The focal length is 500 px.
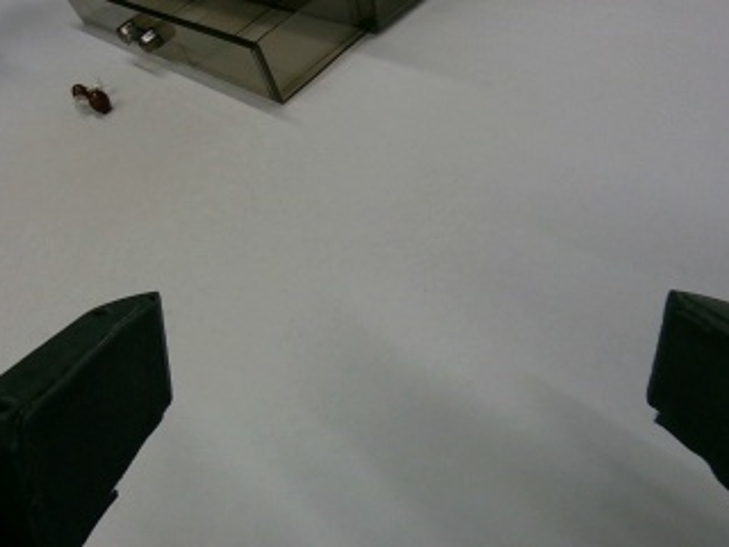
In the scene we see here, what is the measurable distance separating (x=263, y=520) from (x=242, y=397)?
3.4cm

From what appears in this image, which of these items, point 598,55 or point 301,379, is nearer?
point 301,379

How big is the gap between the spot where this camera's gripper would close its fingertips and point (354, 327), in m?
0.04

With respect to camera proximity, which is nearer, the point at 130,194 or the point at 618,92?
the point at 618,92

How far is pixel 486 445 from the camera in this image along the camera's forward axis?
0.12m

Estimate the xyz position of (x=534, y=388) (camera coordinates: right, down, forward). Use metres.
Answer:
(0.043, 0.029, 0.126)

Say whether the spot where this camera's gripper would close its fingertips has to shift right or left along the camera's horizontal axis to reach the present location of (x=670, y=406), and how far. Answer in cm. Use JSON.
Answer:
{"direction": "right", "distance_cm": 4.3}

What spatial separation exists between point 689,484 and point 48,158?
0.940 ft

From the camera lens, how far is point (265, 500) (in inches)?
4.83

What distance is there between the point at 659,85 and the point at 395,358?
0.15m

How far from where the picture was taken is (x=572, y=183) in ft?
0.54

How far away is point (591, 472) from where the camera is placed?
0.366 feet

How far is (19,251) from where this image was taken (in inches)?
8.04

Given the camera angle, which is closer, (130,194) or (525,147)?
(525,147)

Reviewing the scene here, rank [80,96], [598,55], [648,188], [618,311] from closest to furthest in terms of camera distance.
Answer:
[618,311] < [648,188] < [598,55] < [80,96]

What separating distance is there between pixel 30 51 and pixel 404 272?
34.2 cm

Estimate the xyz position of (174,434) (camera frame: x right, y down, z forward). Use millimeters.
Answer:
(-53, 45, 138)

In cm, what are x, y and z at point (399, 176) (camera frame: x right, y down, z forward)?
(1.3, -3.6, 18.5)

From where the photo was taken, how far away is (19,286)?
19.1 centimetres

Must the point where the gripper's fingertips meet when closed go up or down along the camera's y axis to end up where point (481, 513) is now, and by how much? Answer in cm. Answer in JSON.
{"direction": "down", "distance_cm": 4.8}

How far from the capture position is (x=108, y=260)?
0.619 ft

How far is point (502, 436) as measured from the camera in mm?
121

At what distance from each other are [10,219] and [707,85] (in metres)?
0.29

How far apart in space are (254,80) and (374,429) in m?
0.18

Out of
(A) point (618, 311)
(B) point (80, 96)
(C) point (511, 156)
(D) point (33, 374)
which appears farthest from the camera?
(B) point (80, 96)

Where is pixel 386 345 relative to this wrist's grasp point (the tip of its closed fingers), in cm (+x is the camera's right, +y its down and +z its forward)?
(-0.2, 1.4, 3.0)

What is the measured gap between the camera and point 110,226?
20.2 centimetres
